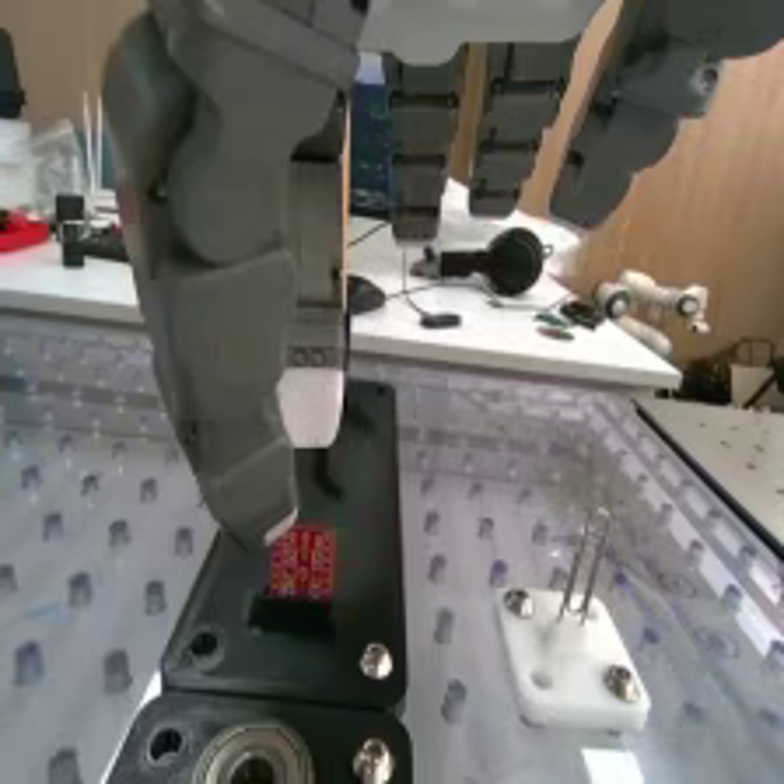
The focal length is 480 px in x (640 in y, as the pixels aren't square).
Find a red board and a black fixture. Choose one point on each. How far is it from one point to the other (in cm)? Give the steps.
Red board: pixel (302, 561), depth ≈ 14.4 cm
Black fixture: pixel (358, 603), depth ≈ 15.3 cm
Gap across the image ≈ 2.0 cm
Depth gap = 15.3 - 14.4 = 0.9 cm
Total distance = √(gap across the image² + depth gap²) = √(2.0² + 0.9²) = 2.2 cm
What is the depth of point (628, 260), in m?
2.494
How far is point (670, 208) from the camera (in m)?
2.444
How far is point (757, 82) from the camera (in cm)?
231.2
